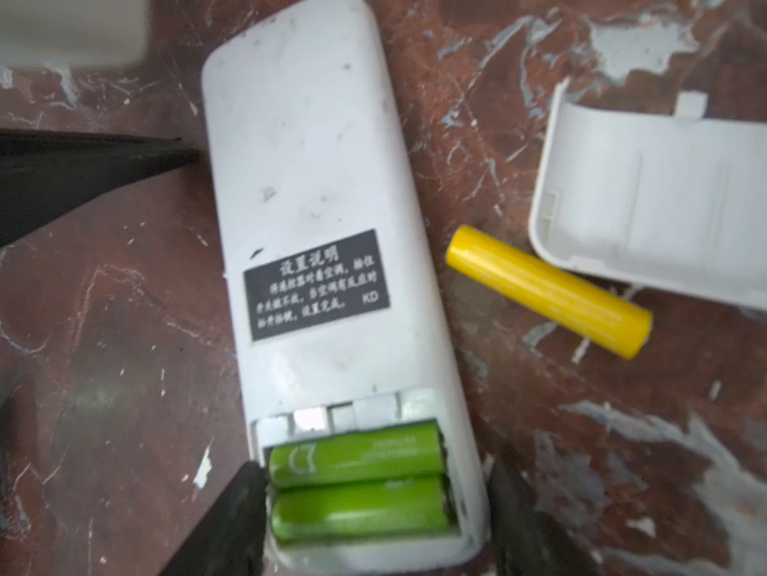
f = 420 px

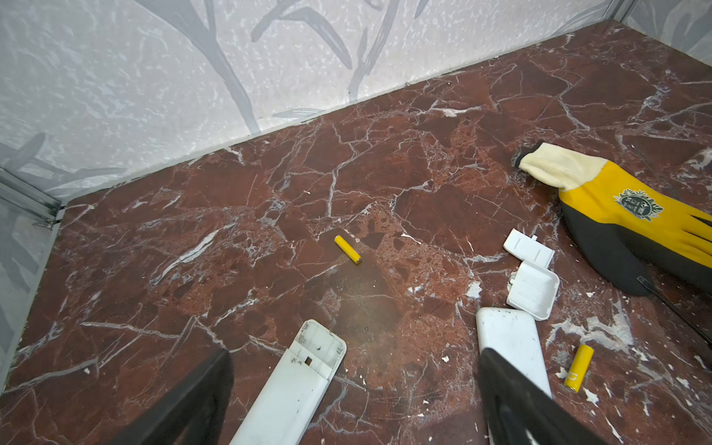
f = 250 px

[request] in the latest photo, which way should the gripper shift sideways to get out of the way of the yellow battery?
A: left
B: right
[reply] A
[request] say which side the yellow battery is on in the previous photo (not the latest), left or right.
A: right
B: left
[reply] A
